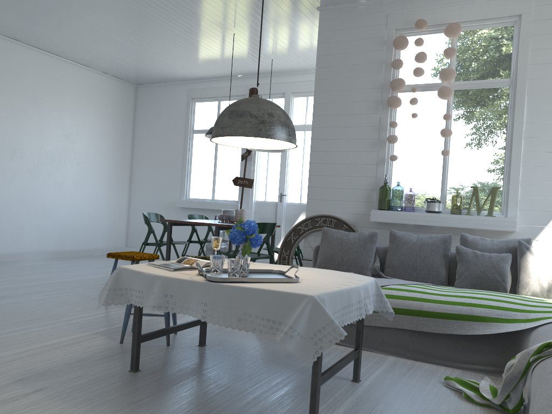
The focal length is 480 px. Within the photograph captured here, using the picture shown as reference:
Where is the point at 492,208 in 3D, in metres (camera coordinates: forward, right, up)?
(4.88, 2.21, 0.07)

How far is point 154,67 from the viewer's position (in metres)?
8.97

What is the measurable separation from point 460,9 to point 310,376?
419 centimetres

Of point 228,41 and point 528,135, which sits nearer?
point 528,135

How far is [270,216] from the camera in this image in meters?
8.87

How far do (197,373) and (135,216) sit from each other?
760 cm

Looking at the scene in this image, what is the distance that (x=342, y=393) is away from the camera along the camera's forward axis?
3067mm

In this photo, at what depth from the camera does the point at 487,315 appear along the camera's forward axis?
3702 millimetres

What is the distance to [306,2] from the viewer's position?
5.78 metres

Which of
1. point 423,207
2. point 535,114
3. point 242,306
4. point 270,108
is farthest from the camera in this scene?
point 423,207

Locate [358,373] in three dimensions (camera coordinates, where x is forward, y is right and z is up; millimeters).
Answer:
(3279, 568, -1085)

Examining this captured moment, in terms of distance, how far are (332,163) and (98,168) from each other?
18.8 ft

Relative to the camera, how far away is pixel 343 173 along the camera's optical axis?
226 inches

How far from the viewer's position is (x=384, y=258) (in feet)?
16.4

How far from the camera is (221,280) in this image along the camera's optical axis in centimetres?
272

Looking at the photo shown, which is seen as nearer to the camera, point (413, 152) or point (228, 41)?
point (413, 152)

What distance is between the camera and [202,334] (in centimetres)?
387

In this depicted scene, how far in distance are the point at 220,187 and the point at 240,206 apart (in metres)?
0.80

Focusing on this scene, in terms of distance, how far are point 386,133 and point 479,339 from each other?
264cm

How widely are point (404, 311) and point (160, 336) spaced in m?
1.96

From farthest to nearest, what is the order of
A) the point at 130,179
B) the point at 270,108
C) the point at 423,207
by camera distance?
1. the point at 130,179
2. the point at 423,207
3. the point at 270,108

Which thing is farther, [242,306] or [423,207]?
[423,207]

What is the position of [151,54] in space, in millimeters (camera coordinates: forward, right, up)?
(8195, -2130, 2760)
